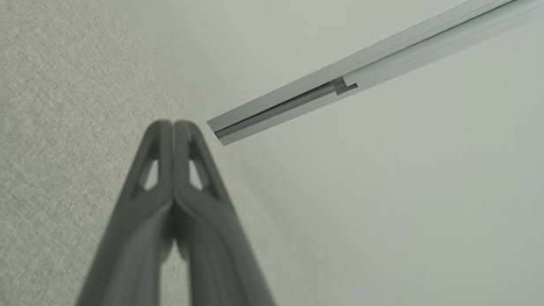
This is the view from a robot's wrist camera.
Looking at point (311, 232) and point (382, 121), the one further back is point (311, 232).
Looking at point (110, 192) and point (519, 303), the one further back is point (519, 303).
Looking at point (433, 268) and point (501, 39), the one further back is point (433, 268).
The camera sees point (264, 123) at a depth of 77.4 cm.
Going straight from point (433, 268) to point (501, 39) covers 47.1 cm.
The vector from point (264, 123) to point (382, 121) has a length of 19.6 cm.
